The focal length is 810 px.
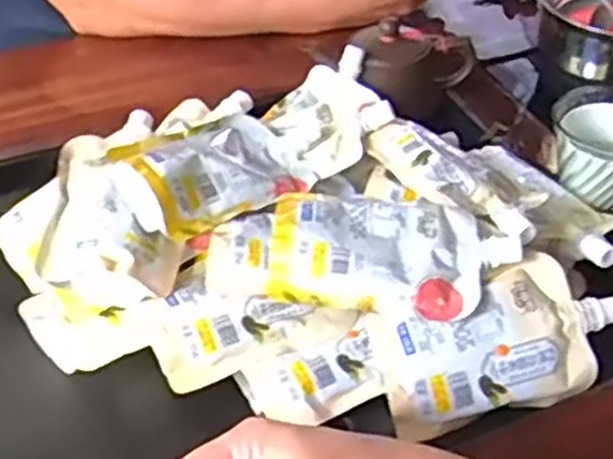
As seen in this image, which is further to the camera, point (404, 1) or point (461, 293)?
point (404, 1)

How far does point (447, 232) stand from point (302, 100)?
25.2 centimetres

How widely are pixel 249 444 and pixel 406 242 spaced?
0.174m

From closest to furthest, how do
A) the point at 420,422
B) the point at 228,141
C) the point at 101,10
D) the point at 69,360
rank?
the point at 420,422 → the point at 69,360 → the point at 228,141 → the point at 101,10

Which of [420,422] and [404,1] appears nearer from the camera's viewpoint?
[420,422]

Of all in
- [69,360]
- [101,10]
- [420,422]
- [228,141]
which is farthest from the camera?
[101,10]

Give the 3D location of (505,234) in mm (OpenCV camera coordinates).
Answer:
(125, 3, 501)

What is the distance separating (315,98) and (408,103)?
8.7 cm

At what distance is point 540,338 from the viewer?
1.554 ft

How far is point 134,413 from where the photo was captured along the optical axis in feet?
1.681

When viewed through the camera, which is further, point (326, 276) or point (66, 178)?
point (66, 178)

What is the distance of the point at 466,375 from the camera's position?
467mm

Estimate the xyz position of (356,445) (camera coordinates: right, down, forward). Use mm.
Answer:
(23, 99, 368)

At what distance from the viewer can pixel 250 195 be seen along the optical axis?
543mm

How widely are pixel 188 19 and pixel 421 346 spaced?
1.571 ft

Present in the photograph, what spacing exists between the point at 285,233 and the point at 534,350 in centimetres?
16.4

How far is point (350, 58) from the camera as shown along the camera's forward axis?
68.2cm

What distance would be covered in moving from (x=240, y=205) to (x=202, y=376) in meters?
0.116

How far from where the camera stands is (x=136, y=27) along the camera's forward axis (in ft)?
2.694

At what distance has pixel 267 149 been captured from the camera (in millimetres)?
590

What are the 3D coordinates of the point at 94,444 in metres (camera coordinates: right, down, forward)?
(-0.130, 0.132, 0.502)

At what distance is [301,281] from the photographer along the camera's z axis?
18.82 inches

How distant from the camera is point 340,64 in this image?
68.7 centimetres
